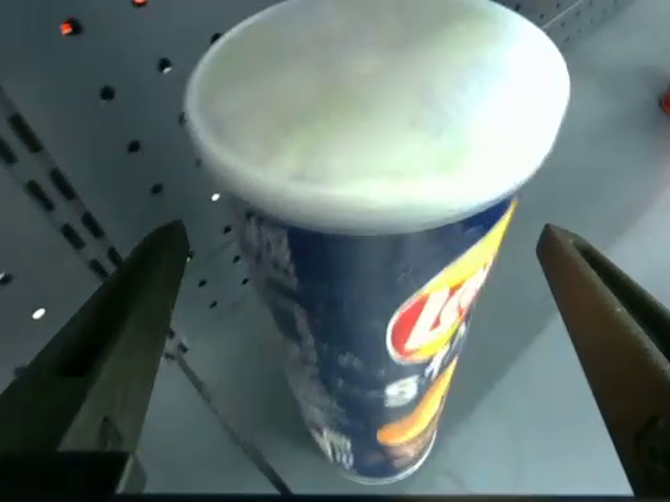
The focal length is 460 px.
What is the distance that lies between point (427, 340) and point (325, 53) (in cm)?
7.1

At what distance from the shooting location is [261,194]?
7.9cm

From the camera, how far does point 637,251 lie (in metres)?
0.309

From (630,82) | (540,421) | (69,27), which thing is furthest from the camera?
(630,82)

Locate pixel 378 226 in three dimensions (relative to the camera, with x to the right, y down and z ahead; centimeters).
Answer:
(0.7, -0.4, 7.7)

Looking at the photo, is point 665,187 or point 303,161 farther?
point 665,187

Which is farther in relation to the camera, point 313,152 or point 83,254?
point 83,254

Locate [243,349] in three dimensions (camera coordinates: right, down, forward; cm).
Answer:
(-5.7, 6.2, 28.5)

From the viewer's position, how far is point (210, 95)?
9.0 centimetres

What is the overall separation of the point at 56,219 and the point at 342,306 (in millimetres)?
162

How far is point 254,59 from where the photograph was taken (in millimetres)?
95

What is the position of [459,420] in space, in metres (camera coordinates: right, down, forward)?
(0.068, 0.093, 0.248)

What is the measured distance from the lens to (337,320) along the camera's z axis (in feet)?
0.342

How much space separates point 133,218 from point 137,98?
0.193ft

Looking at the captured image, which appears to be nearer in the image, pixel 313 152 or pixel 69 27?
pixel 313 152

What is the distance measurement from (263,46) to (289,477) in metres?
0.214

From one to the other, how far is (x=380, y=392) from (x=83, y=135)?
0.511 ft

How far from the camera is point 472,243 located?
0.088 m

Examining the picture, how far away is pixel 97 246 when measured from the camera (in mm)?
219

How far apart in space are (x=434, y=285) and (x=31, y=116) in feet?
0.540

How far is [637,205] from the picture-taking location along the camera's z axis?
0.336 m

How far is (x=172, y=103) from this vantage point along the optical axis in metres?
0.206

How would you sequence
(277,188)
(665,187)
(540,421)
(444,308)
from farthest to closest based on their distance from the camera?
1. (665,187)
2. (540,421)
3. (444,308)
4. (277,188)
